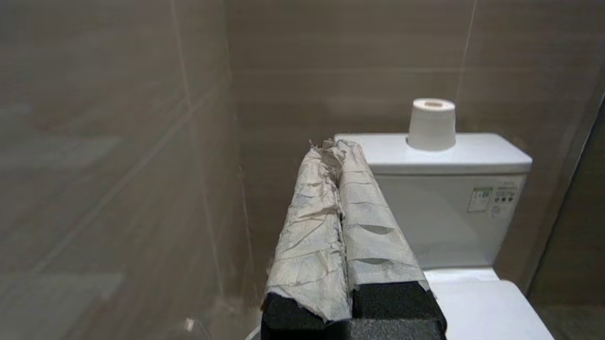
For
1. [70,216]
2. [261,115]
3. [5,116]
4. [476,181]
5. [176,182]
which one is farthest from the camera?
[261,115]

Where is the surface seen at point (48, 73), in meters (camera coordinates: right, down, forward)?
(-0.204, -0.077, 0.267)

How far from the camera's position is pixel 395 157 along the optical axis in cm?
77.7

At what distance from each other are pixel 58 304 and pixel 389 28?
89.9cm

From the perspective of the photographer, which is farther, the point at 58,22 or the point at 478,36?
the point at 478,36

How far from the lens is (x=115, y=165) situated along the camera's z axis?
36.2 cm

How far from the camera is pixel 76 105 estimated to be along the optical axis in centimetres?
29.9

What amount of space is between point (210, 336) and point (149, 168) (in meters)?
0.431

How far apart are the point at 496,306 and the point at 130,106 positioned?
0.833 meters

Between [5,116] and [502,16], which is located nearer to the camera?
[5,116]

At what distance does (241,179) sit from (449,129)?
61.6cm

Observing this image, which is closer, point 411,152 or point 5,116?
point 5,116

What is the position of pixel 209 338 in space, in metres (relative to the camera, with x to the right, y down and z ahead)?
(-0.191, 0.347, 0.687)

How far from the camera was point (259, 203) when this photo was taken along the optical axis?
3.704 feet

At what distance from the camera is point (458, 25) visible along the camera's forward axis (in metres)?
0.885

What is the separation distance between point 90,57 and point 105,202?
143 millimetres

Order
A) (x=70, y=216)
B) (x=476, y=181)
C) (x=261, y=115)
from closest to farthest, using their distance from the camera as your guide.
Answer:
(x=70, y=216)
(x=476, y=181)
(x=261, y=115)

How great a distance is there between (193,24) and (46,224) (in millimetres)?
491

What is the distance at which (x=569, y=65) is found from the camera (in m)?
0.924

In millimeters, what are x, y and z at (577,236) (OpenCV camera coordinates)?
(919, 223, 1115)

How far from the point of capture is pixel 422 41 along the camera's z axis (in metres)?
0.903

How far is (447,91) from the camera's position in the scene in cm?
95.7

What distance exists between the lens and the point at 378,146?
0.829 m
